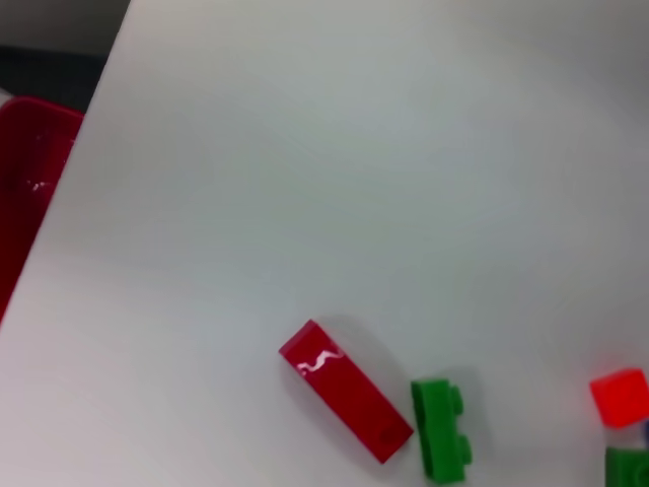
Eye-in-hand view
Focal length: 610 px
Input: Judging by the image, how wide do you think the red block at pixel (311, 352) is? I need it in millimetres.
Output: 15 millimeters
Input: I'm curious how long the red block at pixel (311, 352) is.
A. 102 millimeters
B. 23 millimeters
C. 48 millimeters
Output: C
